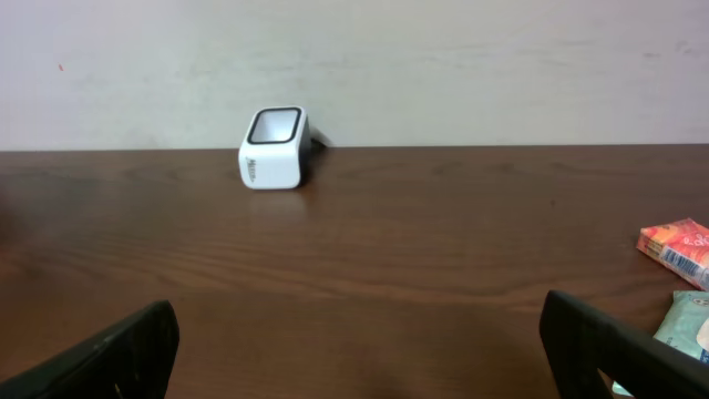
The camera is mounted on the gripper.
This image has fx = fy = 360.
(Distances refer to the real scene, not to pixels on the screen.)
1. Now find how far the spot at pixel (42,334) is from the spot at pixel (72,242). Roughly is fine. Tell me briefly.
Around 0.16 meters, point to point.
2. how far the spot at pixel (311,234) from the spot at pixel (630,121)
Roughly is fine. Tell me briefly.
Best guess: 0.51 meters.
3. Between the spot at pixel (476,162) and the spot at pixel (311,234), which is further from where the shot was taken? Tell me briefly.
Farther: the spot at pixel (476,162)
4. What's the z-distance of the spot at pixel (223,176) from the camera? Roughly is fine. Tell me briefly.
Roughly 0.58 meters.
5. please estimate depth for the spot at pixel (72,242)
Roughly is fine. Tell me briefly.
0.46 meters or so.
6. Identify whichever of the spot at pixel (558,70) and the spot at pixel (42,334) lies farther from the camera. Answer in a sentence.
I'd go with the spot at pixel (558,70).
7. Depth reading at the spot at pixel (630,121)? Roughly is fine. Tell me briefly.
About 0.54 meters.
8. What is the Euclidean distance between the spot at pixel (476,162) and the spot at pixel (558,70)? Roughly is fine. Tell me briefly.
0.17 meters or so.
